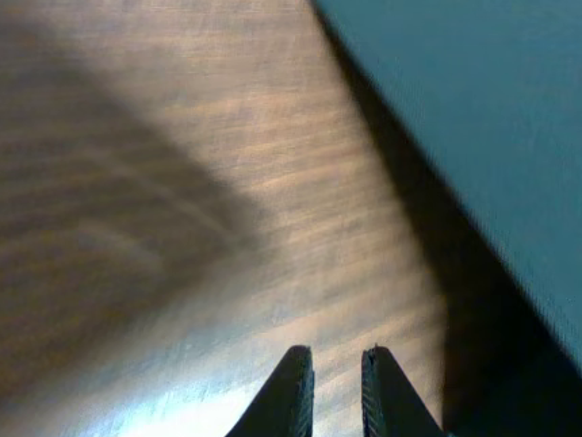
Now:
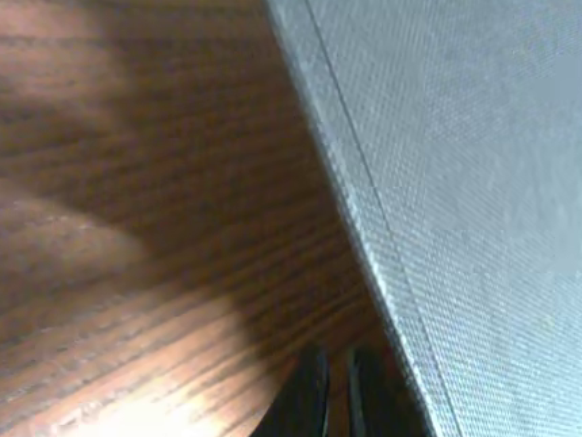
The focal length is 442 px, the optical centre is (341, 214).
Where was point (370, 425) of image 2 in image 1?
on the gripper
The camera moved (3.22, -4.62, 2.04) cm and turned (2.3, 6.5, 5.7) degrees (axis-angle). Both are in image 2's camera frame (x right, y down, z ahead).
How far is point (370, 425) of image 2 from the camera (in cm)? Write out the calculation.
Same point in image 1: it moves with the camera, so can't triangulate
Depth by eye ~ 6.1 cm
